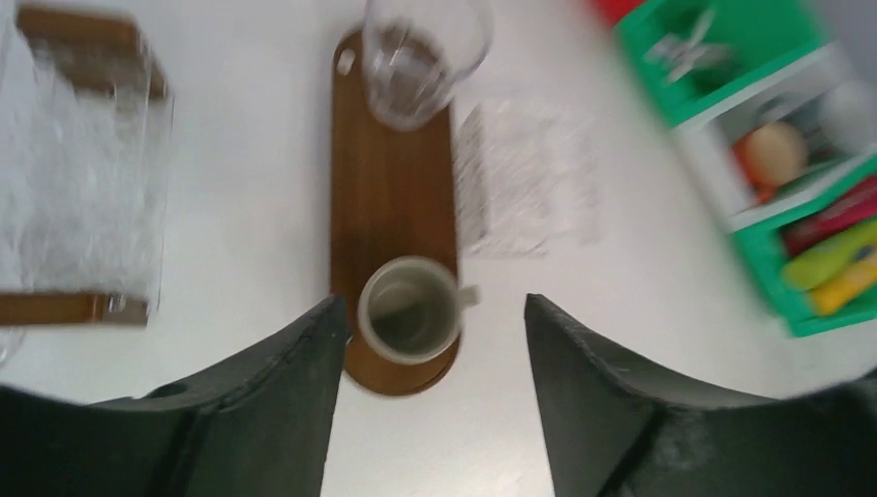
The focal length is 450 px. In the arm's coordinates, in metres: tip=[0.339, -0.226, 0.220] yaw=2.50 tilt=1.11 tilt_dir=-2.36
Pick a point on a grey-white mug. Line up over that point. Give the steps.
Grey-white mug: pixel (412, 304)
Spot straight below the gripper: (369, 326)
Error right in the image ≈ 0.031 m
Error up in the image ≈ 0.017 m
Image right, in the arm's axes = (cos(yaw), sin(yaw)) = (cos(2.50), sin(2.50)) = (-0.801, 0.598)
Image up, in the arm's axes = (-sin(yaw), cos(yaw)) = (-0.598, -0.801)
Move = error right * image right + error up * image up = 0.031 * (-0.801, 0.598) + 0.017 * (-0.598, -0.801) = (-0.035, 0.005) m
Target = tip + move = (0.339, -0.226) + (-0.035, 0.005) = (0.304, -0.221) m
Length of the move = sqrt((-0.035)^2 + 0.005^2) = 0.035 m
Lined up before moving (within 0.02 m)? 0.035 >= 0.02, so no
